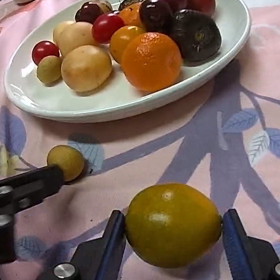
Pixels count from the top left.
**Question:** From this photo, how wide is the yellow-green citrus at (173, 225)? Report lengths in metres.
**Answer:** roughly 0.039 metres

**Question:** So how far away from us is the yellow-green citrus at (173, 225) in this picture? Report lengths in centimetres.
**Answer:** Depth: 10.8 centimetres.

